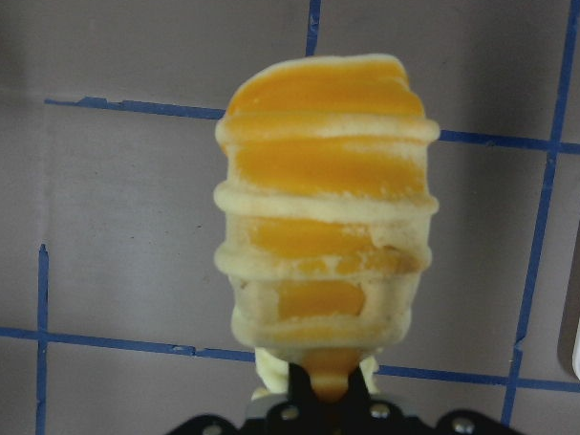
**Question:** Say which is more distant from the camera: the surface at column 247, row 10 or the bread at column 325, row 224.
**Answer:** The surface at column 247, row 10

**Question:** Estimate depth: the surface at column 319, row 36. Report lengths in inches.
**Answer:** 16.1 inches

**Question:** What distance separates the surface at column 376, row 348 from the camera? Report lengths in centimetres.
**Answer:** 14.6 centimetres

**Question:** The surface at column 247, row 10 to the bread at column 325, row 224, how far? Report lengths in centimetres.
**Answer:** 33.4 centimetres

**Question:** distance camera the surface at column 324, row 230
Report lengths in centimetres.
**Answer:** 13.9 centimetres

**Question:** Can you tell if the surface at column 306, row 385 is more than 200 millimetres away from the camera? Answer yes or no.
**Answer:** No

